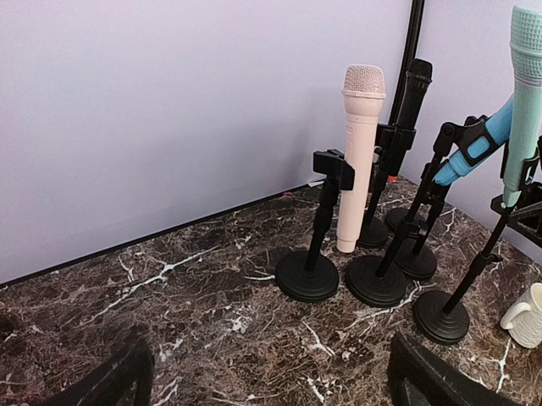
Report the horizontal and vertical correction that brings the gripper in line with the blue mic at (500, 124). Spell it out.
right by twenty-six centimetres, up by seven centimetres
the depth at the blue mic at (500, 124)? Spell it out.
twenty-four centimetres
